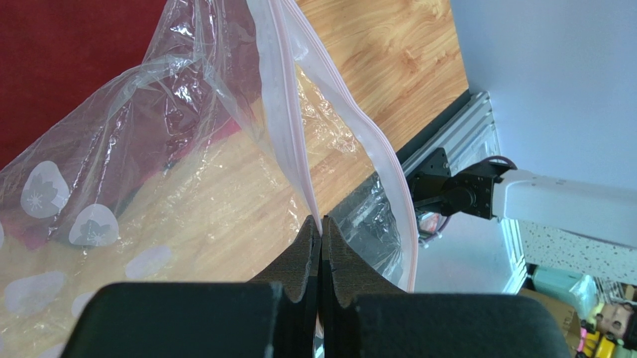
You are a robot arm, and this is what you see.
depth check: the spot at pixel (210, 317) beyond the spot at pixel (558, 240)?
No.
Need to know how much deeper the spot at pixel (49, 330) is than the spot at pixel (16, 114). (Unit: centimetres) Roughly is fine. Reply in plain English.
Approximately 5 cm.
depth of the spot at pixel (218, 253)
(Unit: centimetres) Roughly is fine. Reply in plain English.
Around 35 cm.
